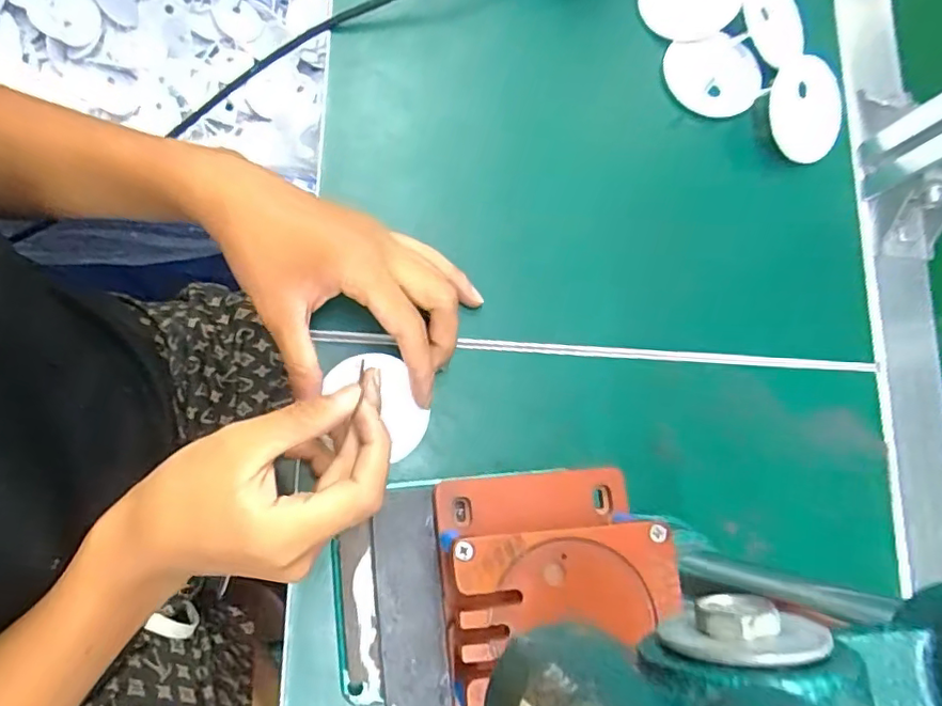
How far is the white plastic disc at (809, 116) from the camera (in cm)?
37.7
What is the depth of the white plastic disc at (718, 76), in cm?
38.6
